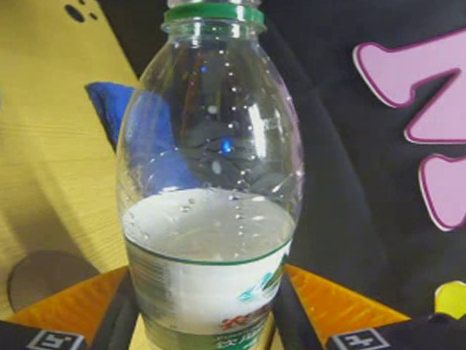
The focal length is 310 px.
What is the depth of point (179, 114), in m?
0.086
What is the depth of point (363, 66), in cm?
35.7
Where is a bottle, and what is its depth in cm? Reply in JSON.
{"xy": [210, 172], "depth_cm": 8.7}
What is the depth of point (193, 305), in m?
0.099
